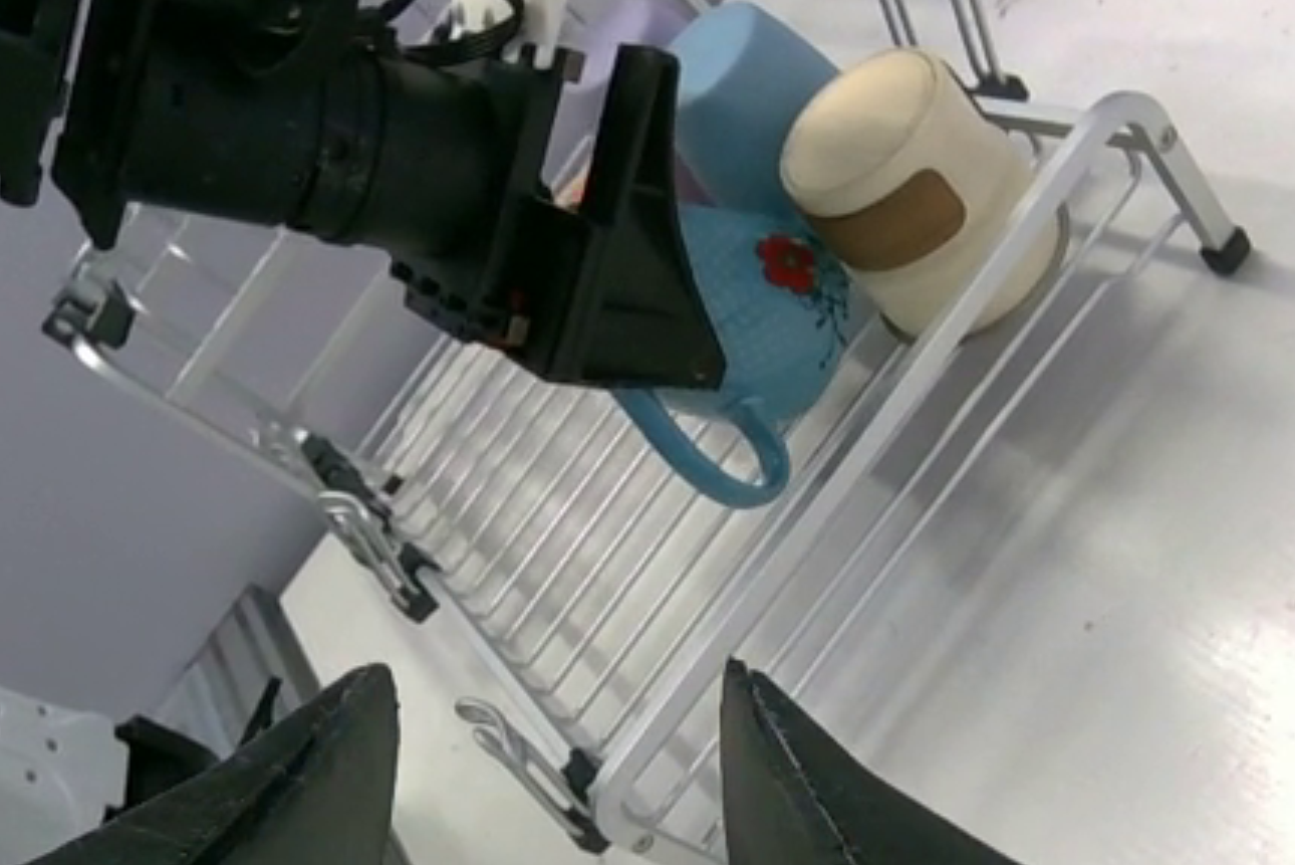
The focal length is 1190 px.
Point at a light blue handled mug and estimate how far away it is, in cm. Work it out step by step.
Pixel: (775, 293)
Opposite edges: (691, 482), (783, 221)
Size in pixels = √((783 - 691)² + (482 - 221)²) = 277 px
True size ≈ 10.4 cm
Depth = focal length × true size / size in pixels = 1190 × 10.4 / 277 = 44.7 cm
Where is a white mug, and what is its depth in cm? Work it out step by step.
Pixel: (904, 176)
Opposite edges: (832, 246), (983, 116)
Size in pixels = √((983 - 832)² + (246 - 116)²) = 199 px
True size ≈ 6.3 cm
Depth = focal length × true size / size in pixels = 1190 × 6.3 / 199 = 37.7 cm
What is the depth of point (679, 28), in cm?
48.9
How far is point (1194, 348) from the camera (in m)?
0.42
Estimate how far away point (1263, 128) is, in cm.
44.7
